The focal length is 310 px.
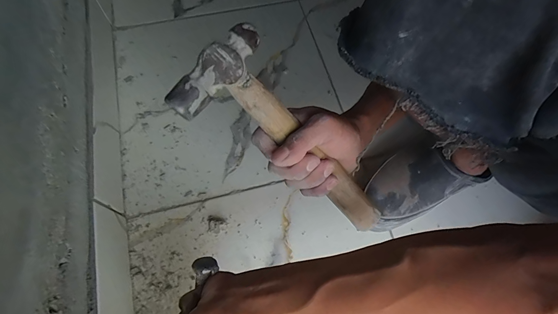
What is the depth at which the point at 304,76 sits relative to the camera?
59.4 cm

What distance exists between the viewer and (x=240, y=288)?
275mm

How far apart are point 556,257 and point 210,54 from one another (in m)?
0.275

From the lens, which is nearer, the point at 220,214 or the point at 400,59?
the point at 400,59

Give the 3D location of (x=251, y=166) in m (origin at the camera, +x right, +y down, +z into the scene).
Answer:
(-0.045, 0.016, 0.523)

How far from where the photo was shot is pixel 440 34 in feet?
0.437

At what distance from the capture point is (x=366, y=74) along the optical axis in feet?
0.523

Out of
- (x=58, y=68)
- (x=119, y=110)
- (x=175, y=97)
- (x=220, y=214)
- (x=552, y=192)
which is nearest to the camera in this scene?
(x=175, y=97)

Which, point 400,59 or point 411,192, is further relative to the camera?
point 411,192

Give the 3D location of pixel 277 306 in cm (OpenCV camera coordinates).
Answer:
(-0.1, 12.2, 25.4)

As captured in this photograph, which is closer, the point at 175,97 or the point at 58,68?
the point at 175,97

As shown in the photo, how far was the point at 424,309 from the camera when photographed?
0.708 ft

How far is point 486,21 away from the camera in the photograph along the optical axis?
0.119 meters

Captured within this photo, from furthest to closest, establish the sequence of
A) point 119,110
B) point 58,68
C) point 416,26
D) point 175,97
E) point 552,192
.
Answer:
point 119,110 → point 58,68 → point 552,192 → point 175,97 → point 416,26

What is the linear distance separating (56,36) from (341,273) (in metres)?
0.443

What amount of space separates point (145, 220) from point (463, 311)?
0.434 metres

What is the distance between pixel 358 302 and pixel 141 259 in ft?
1.150

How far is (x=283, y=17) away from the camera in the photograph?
66.1 centimetres

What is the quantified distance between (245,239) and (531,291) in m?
0.355

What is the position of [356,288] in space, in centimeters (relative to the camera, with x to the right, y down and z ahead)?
(6.0, 10.1, 23.7)

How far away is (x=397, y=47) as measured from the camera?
0.483 ft

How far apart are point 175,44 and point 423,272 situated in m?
0.604

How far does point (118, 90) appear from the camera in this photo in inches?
22.96
